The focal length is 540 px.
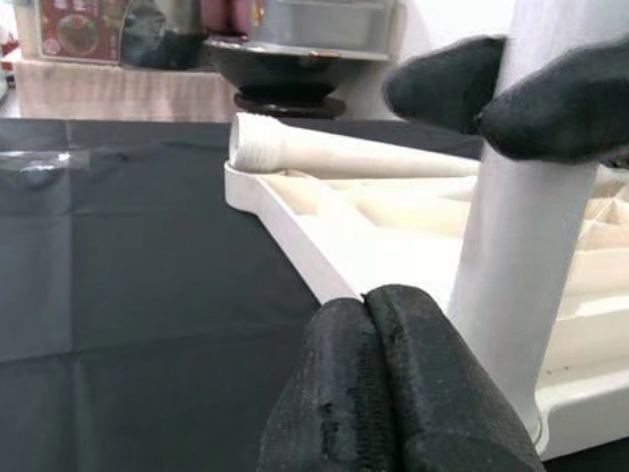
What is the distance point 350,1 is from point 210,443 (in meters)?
0.93

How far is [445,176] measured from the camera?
0.48 m

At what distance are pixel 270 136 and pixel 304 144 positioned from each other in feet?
0.10

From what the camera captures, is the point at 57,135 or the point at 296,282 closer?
the point at 296,282

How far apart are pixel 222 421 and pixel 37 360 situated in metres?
0.09

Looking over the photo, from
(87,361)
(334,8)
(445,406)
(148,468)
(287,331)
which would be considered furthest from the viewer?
(334,8)

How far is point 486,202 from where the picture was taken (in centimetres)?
15.0

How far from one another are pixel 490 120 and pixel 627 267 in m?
0.26

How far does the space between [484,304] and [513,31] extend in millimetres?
75

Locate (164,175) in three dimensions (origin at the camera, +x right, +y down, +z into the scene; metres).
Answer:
(-0.137, -0.056, 0.507)

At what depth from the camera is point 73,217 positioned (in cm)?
40.2

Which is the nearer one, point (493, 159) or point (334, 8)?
point (493, 159)

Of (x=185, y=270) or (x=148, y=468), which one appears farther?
(x=185, y=270)

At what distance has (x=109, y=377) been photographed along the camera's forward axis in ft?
0.79

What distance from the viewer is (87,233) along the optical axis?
0.38 m

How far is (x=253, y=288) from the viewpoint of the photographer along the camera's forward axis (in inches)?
12.89

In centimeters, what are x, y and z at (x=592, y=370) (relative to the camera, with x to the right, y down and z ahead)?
(11.7, 5.7, 22.0)

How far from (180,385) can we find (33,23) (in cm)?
115.4

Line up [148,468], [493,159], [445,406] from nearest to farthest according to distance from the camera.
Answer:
[445,406] → [493,159] → [148,468]

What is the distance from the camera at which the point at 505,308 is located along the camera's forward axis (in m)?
0.15

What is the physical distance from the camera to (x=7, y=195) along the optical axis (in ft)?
1.40

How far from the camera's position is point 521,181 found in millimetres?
140

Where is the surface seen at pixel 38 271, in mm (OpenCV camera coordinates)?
(-162, 21, 324)
